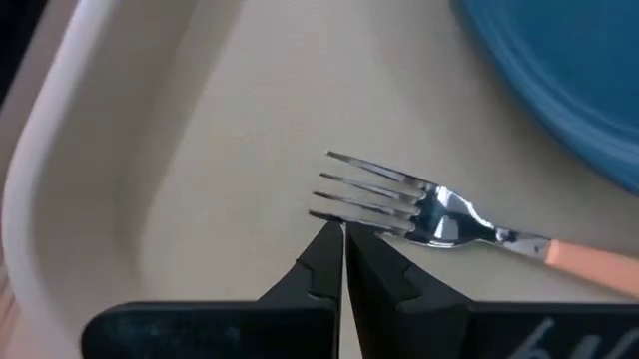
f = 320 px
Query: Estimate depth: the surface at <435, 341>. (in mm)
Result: That's 43 millimeters.
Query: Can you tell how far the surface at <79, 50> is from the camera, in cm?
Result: I'd estimate 10.1 centimeters.
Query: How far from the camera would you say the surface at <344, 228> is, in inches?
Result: About 4.2 inches.
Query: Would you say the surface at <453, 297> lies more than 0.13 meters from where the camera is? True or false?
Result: false
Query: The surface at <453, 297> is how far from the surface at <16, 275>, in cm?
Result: Somewhere around 13.1 centimeters.
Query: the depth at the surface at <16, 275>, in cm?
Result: 10.3 centimeters from the camera.
